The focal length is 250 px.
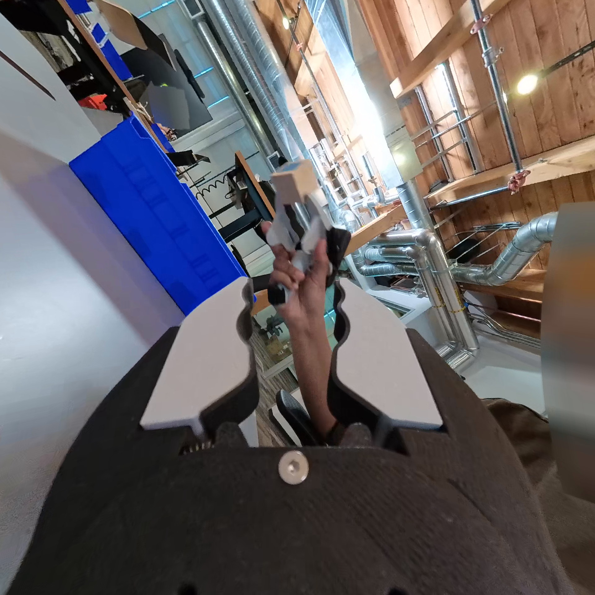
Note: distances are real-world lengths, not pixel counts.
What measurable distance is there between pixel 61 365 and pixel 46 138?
320mm

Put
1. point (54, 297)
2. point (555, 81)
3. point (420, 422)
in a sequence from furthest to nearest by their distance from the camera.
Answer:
point (555, 81), point (54, 297), point (420, 422)

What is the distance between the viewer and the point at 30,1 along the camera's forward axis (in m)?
1.680

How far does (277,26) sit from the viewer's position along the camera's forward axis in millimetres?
4103

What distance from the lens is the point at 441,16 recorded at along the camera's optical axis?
2.238m

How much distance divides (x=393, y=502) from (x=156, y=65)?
7039 millimetres

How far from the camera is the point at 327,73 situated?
12.628ft

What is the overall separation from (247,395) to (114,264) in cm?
27.3

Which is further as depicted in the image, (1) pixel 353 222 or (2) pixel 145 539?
(1) pixel 353 222

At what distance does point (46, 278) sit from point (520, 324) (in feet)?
13.081

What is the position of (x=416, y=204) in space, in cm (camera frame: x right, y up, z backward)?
(129.7, 101.6, -272.4)

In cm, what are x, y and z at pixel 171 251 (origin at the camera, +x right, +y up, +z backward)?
(-17.3, 6.4, -34.4)

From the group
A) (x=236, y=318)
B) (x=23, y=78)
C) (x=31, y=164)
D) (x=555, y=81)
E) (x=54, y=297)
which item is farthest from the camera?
(x=555, y=81)

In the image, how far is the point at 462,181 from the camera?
2.748 metres

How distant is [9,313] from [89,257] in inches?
4.56

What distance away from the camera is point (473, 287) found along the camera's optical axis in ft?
9.964

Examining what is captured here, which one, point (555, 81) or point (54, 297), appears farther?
point (555, 81)

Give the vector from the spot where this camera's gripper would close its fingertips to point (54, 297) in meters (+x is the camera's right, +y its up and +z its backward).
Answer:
(-0.159, -0.009, -0.021)

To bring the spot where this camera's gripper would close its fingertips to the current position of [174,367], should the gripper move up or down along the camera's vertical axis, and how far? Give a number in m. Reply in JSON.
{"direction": "down", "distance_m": 0.031}

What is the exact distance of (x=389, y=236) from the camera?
10.259 feet

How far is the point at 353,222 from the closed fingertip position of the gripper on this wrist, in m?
4.424

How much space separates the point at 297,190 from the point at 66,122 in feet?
1.334

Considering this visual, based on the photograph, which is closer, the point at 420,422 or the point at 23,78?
the point at 420,422

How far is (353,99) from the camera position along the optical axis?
253.7 cm

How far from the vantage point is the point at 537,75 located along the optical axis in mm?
1906

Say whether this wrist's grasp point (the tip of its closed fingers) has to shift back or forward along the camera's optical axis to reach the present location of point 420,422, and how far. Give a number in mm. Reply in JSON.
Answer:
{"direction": "back", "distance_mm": 82}

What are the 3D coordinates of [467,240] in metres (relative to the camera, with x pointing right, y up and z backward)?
(2.159, 0.717, -3.165)
